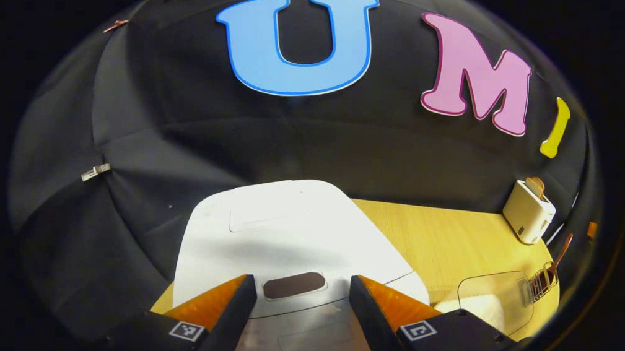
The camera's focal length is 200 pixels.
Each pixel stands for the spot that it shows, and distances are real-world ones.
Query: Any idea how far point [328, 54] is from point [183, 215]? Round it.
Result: approximately 68 centimetres
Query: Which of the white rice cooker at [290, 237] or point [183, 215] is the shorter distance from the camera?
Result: the white rice cooker at [290, 237]
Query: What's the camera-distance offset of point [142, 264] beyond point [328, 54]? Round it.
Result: approximately 12 centimetres
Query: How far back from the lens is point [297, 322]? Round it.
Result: approximately 11 centimetres
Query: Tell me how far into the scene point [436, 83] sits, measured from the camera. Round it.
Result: approximately 29 centimetres
